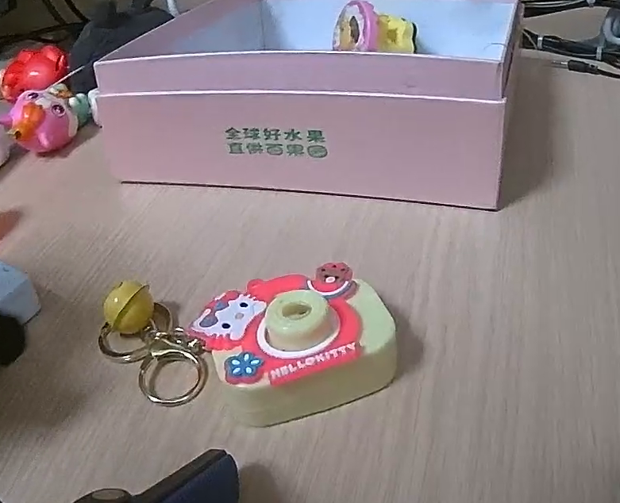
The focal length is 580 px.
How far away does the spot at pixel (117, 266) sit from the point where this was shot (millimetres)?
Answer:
238 millimetres
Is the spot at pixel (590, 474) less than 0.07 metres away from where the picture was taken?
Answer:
no
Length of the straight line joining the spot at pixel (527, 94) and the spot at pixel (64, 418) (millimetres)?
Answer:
311 millimetres
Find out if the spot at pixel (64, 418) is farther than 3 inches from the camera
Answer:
yes
